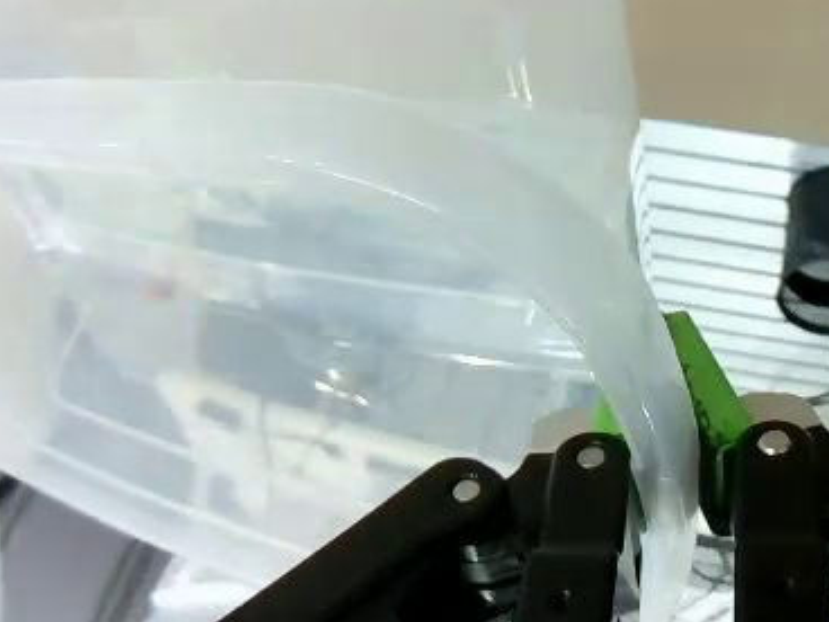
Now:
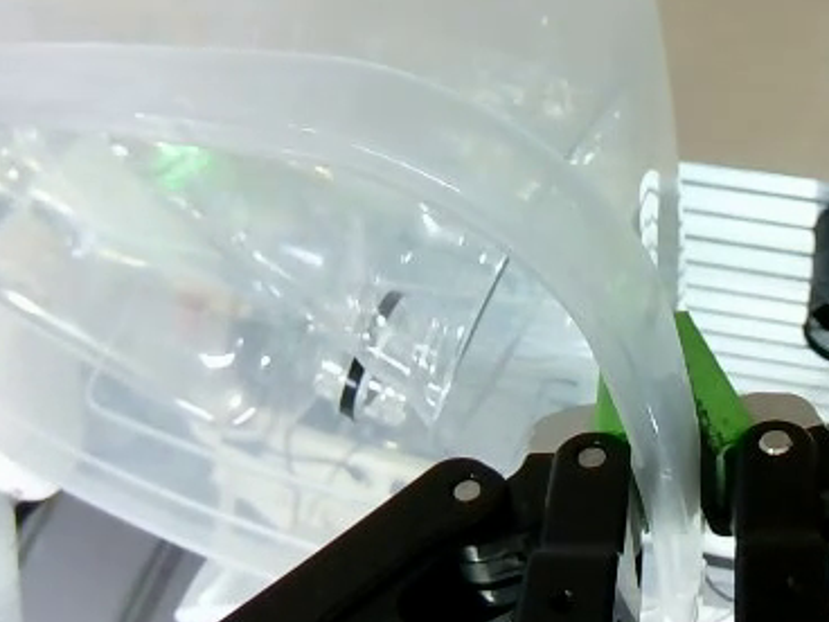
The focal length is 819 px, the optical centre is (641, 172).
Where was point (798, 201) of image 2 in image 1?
[770, 169]
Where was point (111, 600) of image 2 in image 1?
[88, 590]
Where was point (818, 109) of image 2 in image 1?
[788, 64]
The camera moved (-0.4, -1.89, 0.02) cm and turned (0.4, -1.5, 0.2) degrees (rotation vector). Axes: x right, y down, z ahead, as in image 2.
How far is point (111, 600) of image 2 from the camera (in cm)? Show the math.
Match in image 1: (88, 590)
Lens distortion: too large to triangulate
Depth by eye ≈ 201.1 cm
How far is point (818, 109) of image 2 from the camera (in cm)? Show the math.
Match in image 1: (788, 64)
Lens distortion: small
With the camera's turn undone = (788, 64) rotated by (-0.4, 1.5, -0.2) degrees = (810, 69)
Disparity in y = 69 - 109 = -40 px
Pixels from centre = 69 - 172 = -103 px
Depth = (focal length * move down - pixels from centre * move ahead) / disparity = (819 * (-1.89) - (-103) * 0.02) / (-40) = (-1547.91 - (-2.06)) / (-40) = -1545.85 / (-40) = 38.6 cm
